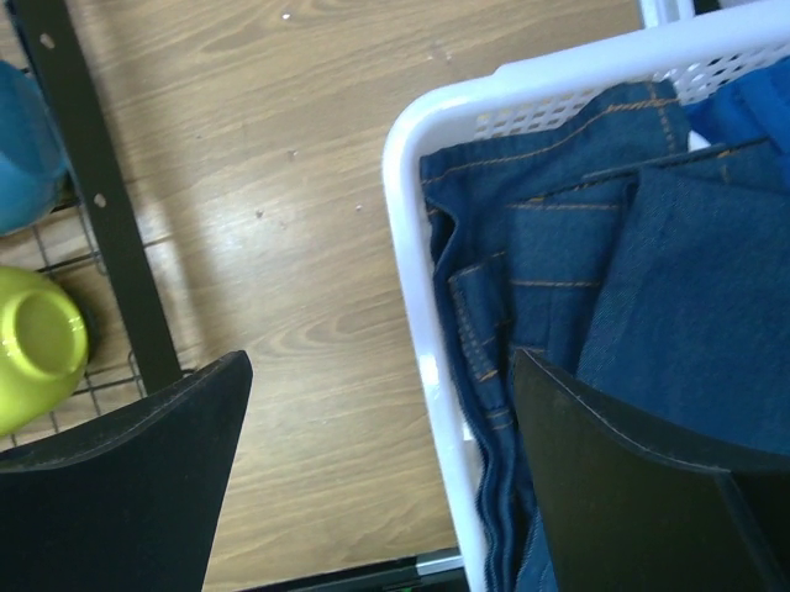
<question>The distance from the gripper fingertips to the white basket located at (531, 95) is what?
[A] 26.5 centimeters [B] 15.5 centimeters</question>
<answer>[B]</answer>
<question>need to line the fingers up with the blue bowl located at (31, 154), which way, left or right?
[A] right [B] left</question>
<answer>[B]</answer>
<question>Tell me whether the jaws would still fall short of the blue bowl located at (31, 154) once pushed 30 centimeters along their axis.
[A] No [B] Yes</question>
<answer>[A]</answer>
